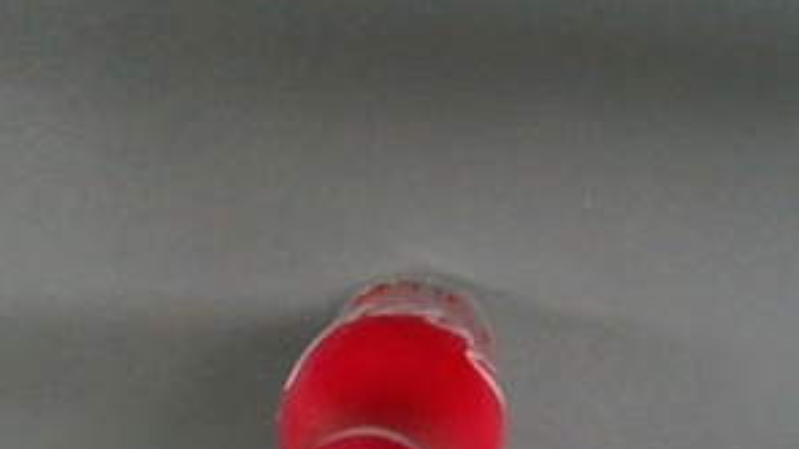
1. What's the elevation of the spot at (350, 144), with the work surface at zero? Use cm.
0
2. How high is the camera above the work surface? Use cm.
34
